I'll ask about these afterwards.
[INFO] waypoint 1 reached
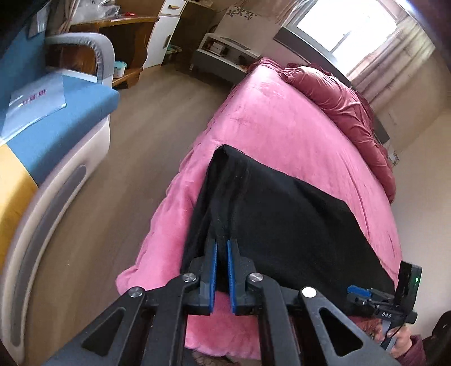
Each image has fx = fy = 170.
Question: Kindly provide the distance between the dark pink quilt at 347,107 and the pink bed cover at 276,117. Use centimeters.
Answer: 96.7

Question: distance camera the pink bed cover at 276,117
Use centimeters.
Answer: 46.3

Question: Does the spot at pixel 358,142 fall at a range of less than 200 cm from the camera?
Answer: yes

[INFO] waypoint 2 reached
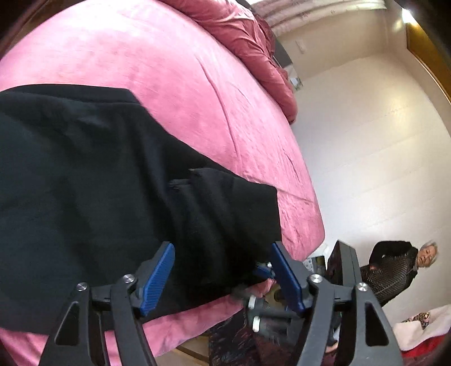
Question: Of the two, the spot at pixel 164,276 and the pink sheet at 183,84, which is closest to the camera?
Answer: spot at pixel 164,276

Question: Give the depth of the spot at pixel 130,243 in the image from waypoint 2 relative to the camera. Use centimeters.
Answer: 14.7

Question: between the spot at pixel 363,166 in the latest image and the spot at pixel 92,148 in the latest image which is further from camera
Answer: spot at pixel 363,166 in the latest image

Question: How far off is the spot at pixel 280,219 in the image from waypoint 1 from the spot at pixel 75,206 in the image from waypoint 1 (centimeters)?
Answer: 71.0

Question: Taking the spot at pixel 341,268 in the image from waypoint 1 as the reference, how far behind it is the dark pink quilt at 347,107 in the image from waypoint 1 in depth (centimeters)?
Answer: 63.4

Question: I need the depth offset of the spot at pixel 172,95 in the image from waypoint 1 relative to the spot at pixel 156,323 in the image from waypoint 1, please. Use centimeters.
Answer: 103.0

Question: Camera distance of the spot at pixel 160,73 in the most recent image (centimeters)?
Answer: 25.3

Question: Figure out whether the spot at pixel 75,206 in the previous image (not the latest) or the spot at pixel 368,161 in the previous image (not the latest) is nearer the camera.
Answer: spot at pixel 75,206 in the previous image (not the latest)

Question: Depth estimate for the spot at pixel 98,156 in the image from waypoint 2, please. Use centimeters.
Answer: 13.7

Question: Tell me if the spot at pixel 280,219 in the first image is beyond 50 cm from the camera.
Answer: no

